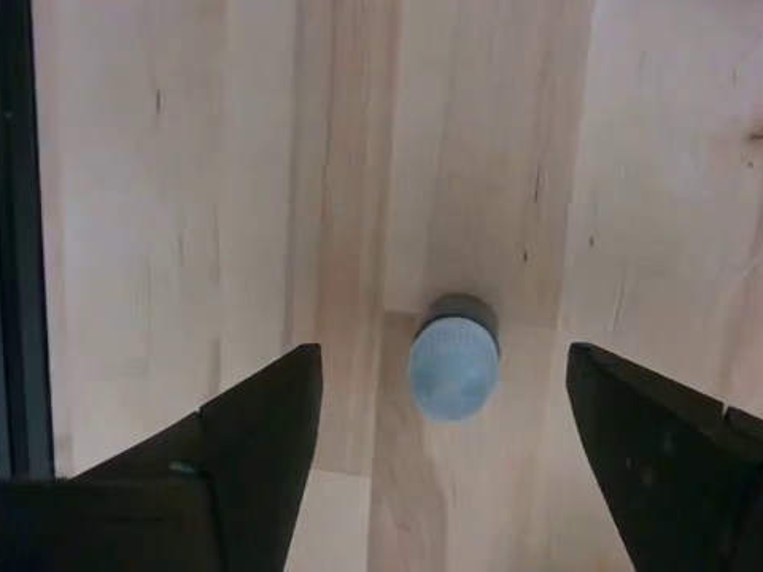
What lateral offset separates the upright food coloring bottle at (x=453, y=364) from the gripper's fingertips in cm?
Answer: left by 0.2 cm
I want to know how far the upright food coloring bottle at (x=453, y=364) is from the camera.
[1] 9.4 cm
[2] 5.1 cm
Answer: 1
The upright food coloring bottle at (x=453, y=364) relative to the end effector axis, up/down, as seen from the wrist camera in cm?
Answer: up by 0.9 cm
